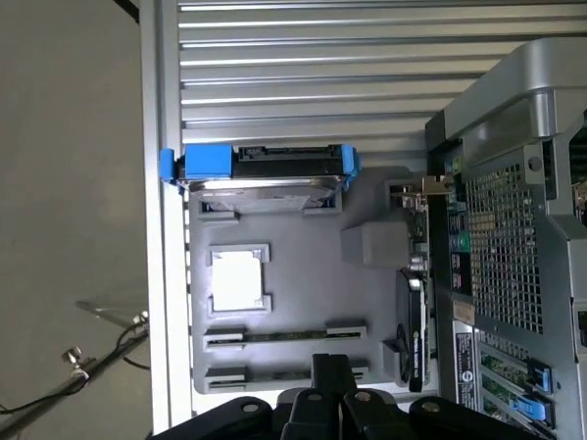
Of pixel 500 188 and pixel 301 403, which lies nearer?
pixel 301 403

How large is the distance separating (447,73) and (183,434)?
1.329 feet

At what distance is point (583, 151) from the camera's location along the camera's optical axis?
371 mm

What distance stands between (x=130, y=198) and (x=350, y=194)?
103.7 cm

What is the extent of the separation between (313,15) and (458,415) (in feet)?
1.291

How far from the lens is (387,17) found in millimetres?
392

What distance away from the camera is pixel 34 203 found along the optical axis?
4.039 feet

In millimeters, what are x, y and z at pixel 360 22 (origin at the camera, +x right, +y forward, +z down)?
(68, 392, -203)

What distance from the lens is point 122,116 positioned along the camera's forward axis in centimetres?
125.3

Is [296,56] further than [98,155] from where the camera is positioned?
No

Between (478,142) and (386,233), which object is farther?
(478,142)

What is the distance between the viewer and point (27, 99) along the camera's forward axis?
1257 millimetres

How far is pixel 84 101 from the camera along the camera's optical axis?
49.50 inches

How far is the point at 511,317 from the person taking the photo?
268mm

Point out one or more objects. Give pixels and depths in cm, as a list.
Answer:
- grey parts tray (300,315): 36.2 cm

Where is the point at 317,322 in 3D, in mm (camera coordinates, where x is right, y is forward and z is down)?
(23, 362, 97)

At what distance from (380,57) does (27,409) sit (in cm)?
51.1

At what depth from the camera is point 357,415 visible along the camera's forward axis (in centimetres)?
9.6
